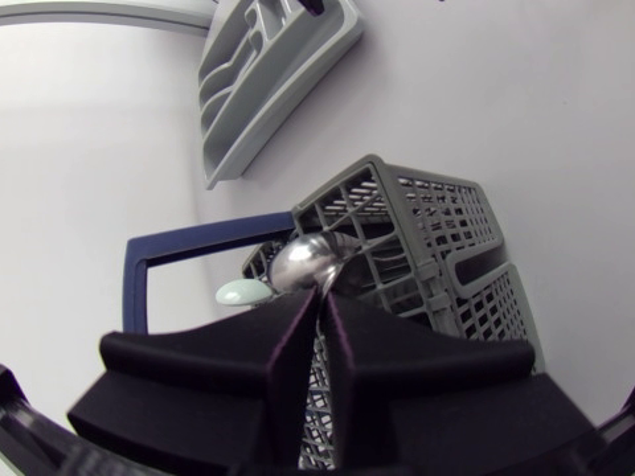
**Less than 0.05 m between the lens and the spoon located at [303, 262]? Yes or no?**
no

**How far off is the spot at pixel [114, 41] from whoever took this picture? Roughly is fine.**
roughly 0.72 m

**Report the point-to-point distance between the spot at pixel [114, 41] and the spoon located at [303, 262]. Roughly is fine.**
roughly 1.18 m

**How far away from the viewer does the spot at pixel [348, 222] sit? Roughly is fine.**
roughly 0.14 m

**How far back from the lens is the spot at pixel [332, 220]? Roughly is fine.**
roughly 0.15 m

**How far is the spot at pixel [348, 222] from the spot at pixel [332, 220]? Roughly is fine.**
roughly 0.01 m

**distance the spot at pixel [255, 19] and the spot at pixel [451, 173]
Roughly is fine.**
roughly 0.38 m

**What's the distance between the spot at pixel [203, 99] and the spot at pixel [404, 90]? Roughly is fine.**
roughly 0.42 m

